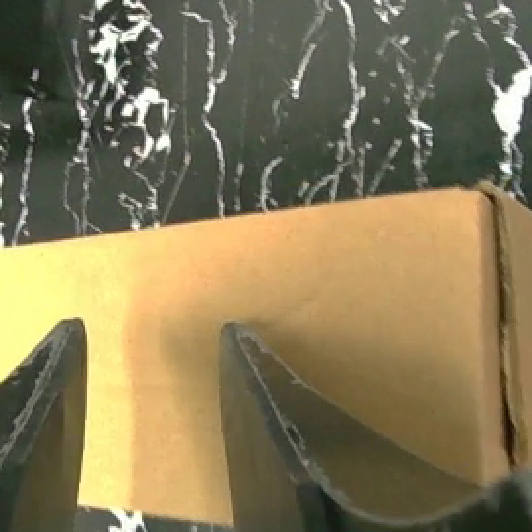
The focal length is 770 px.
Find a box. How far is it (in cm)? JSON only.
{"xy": [444, 314], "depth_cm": 13.3}
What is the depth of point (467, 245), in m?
0.133
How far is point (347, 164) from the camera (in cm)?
35.0
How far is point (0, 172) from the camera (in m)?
0.484
